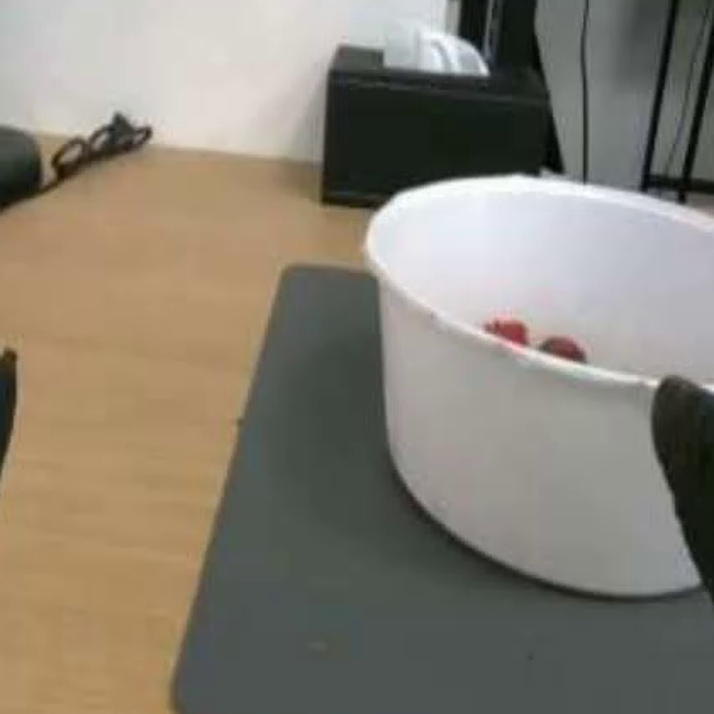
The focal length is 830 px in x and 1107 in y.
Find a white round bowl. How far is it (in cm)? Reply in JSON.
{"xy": [524, 446], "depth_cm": 36.0}
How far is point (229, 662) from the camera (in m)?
0.361
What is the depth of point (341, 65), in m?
0.771
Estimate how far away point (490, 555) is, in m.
0.397
